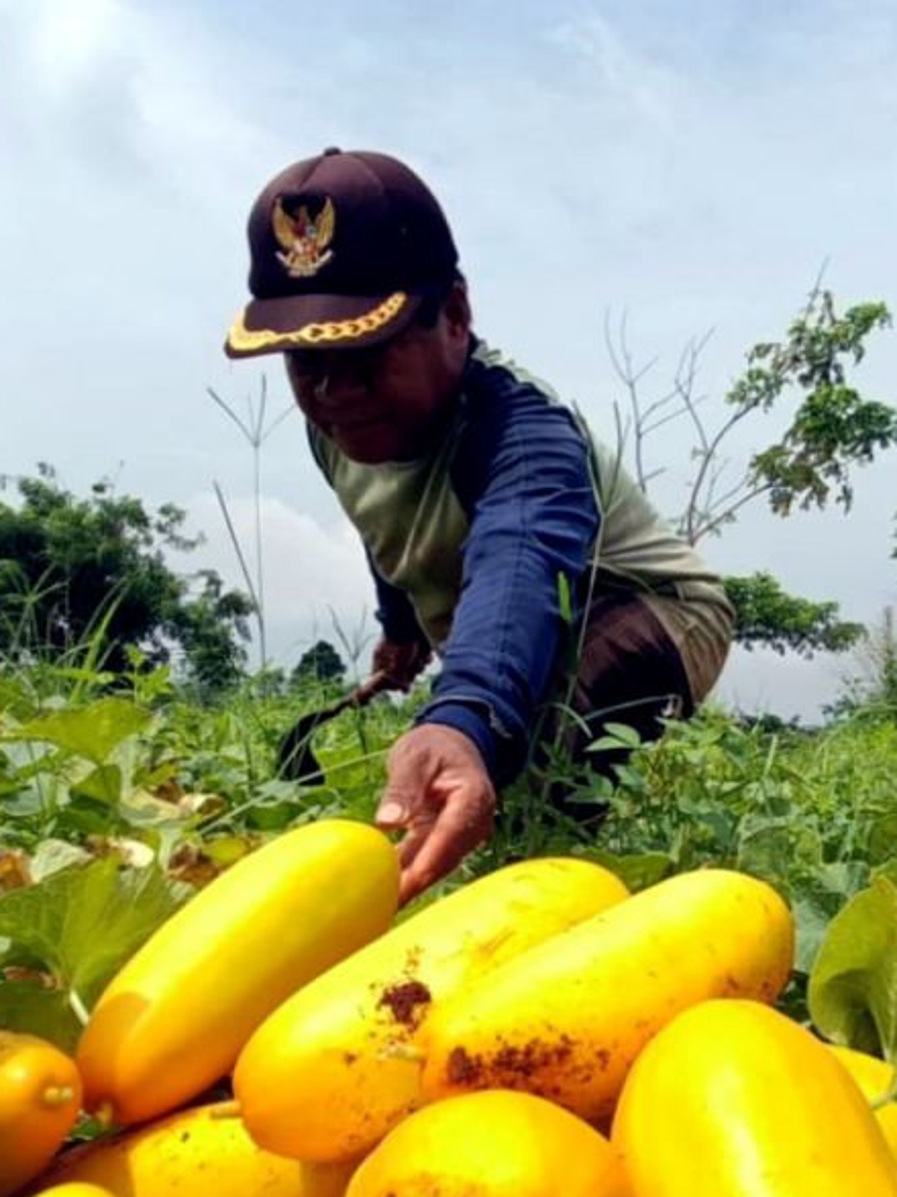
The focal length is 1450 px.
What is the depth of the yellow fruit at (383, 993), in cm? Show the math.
Opposite edges: (259, 1147), (580, 858)
Real span ≈ 25.3 cm
Apparent span = sqrt((580 - 259)^2 + (1147 - 858)^2) = 432 px
Depth = focal length * real span / apparent span = 1450 * 25.3 / 432 = 84.9 cm
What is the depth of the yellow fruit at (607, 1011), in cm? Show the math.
Opposite edges: (431, 1098), (762, 880)
Real span ≈ 22.8 cm
Apparent span = sqrt((762 - 431)^2 + (1098 - 880)^2) = 396 px
Depth = focal length * real span / apparent span = 1450 * 22.8 / 396 = 83.5 cm
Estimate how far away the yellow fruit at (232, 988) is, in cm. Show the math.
Opposite edges: (85, 1107), (386, 835)
Real span ≈ 26.8 cm
Apparent span = sqrt((386 - 85)^2 + (1107 - 835)^2) = 406 px
Depth = focal length * real span / apparent span = 1450 * 26.8 / 406 = 95.7 cm
